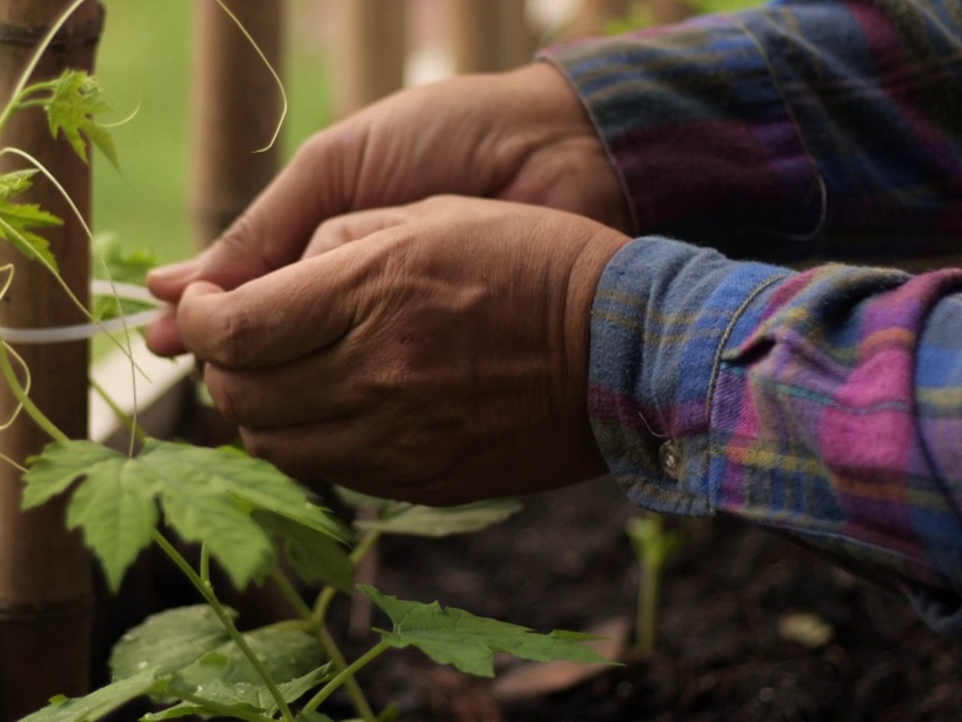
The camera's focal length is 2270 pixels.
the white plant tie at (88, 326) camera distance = 891 millimeters
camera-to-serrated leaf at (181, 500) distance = 716 millimeters
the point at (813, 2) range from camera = 1040 millimeters
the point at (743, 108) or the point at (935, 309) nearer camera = the point at (935, 309)
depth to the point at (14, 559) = 927 millimeters
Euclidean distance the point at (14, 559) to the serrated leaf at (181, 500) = 229 millimeters
